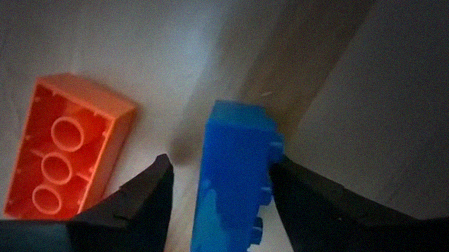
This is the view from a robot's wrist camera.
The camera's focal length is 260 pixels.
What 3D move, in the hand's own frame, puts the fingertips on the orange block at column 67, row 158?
2.2 inches left, 0.5 inches up, 0.6 inches back.
